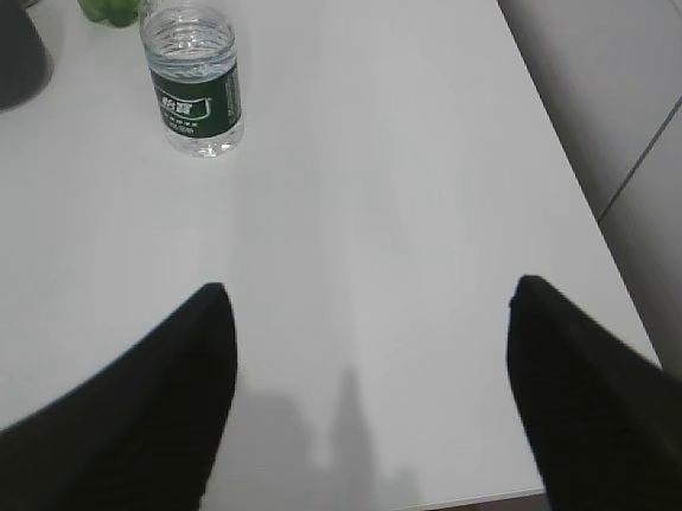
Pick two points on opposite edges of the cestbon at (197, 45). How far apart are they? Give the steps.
Physical size ≈ 6.0 cm
Edge pixels: (144, 56), (235, 38)
Apparent size = √((235 - 144)² + (56 - 38)²) = 93 px
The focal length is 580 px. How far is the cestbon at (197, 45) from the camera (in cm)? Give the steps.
Depth = focal length · physical size / apparent size = 580 · 6.0 / 93 = 37.4 cm
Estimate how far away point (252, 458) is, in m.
0.323
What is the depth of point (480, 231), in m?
0.429
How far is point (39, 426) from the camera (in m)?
0.071
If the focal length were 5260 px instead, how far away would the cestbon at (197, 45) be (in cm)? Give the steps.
Depth = focal length · physical size / apparent size = 5260 · 6.0 / 93 = 339.4 cm
